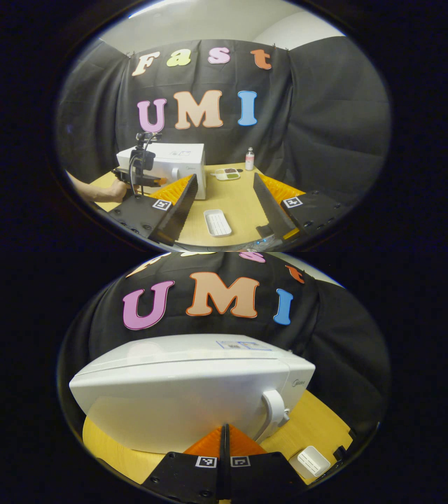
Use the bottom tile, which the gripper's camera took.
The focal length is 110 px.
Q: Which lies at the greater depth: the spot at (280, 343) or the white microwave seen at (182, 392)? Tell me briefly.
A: The spot at (280, 343) is the more distant one.
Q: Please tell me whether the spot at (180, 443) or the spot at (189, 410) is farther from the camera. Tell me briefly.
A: The spot at (180, 443).
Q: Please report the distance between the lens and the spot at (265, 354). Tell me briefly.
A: Its depth is about 14.2 centimeters.
